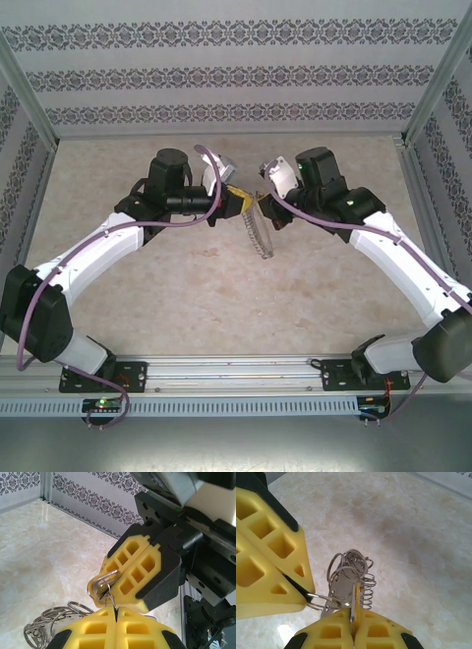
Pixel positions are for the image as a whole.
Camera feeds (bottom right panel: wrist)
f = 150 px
- I'm trying to figure out if the point at x=249, y=579 or the point at x=380, y=580 is closer to the camera. Which? Reply in plain English.
- The point at x=249, y=579.
- How far off is the key at x=355, y=597 from whoever took this picture, in centimeters? Reply in plain English.
- Roughly 7.4 cm from the viewpoint.
- Could you estimate how far the point at x=453, y=510 is from the camera, in centimeters? Reply in plain English.
- It's roughly 40.7 cm from the lens.
